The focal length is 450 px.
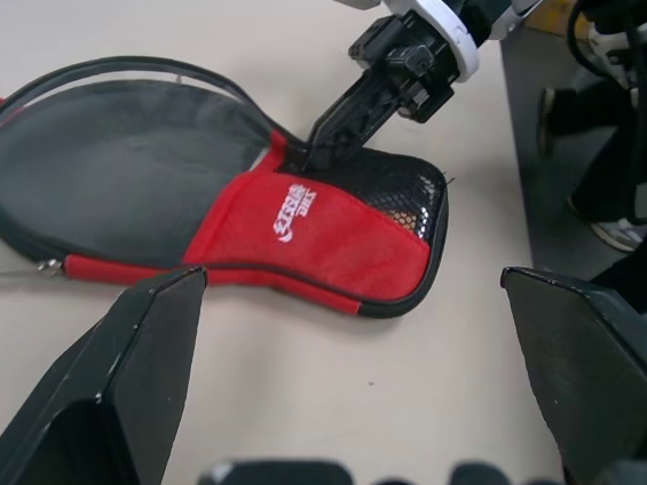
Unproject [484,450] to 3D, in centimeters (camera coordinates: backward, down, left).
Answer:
(-19.5, 9.1, -7.1)

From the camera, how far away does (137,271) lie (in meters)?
0.207

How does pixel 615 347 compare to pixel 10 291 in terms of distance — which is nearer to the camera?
pixel 615 347

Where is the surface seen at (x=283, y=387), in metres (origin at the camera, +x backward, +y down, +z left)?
(-0.199, 0.065, 0.018)

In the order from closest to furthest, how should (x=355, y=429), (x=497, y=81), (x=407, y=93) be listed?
(x=355, y=429) < (x=407, y=93) < (x=497, y=81)

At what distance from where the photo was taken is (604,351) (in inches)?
2.72

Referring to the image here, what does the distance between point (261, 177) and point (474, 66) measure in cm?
13.4

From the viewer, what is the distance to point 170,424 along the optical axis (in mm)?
77

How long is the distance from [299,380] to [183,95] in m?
0.201

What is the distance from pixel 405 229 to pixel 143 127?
0.168 meters

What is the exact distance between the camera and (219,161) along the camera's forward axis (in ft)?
0.882

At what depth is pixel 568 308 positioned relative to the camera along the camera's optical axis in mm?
79

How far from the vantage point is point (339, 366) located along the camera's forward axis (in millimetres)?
211

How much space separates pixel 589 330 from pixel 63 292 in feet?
0.703

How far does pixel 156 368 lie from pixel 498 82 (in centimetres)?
46.5

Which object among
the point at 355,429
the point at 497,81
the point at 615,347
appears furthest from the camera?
the point at 497,81

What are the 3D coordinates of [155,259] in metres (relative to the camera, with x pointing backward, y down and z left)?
(-0.215, 0.008, 0.081)

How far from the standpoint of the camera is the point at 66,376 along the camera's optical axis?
0.060m

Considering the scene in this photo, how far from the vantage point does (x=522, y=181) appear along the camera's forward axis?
355 mm

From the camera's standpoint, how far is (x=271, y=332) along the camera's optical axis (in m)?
0.217

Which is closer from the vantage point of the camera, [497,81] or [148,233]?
[148,233]

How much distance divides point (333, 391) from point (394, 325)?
5.1 cm

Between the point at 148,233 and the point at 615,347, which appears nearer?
the point at 615,347
